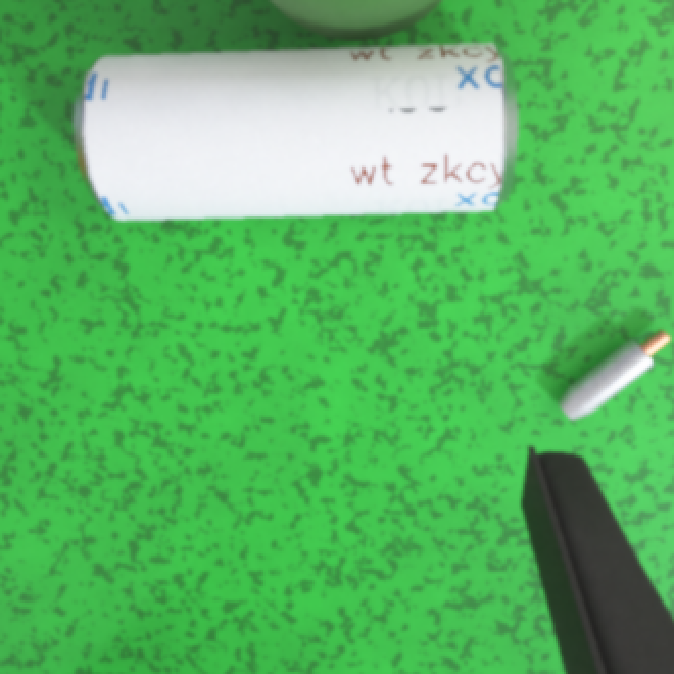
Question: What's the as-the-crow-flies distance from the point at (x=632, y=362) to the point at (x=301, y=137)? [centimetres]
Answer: 15

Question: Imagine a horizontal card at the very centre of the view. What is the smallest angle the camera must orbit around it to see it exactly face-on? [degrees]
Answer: 16

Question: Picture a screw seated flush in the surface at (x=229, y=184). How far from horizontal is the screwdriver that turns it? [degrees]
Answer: 56

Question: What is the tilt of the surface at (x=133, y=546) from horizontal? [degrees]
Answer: 0

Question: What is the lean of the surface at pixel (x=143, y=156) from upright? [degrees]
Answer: 79

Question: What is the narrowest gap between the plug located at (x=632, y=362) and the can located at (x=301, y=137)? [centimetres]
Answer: 8

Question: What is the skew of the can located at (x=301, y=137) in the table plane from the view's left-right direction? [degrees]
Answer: 2

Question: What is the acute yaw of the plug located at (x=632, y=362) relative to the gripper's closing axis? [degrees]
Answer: 41

